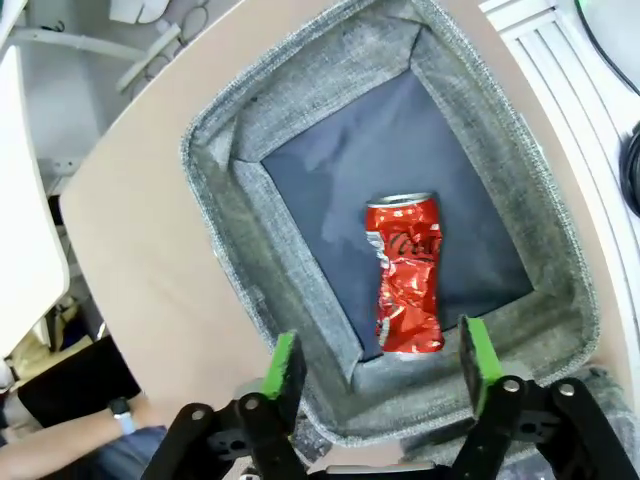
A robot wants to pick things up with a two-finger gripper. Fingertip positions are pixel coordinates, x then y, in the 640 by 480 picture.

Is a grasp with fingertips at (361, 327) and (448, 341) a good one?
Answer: No

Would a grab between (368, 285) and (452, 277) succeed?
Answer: Yes

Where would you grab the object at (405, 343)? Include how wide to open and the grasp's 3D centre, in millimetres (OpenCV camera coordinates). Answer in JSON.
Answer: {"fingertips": [[373, 270], [450, 267]], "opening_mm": 63, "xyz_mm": [72, 18, 280]}

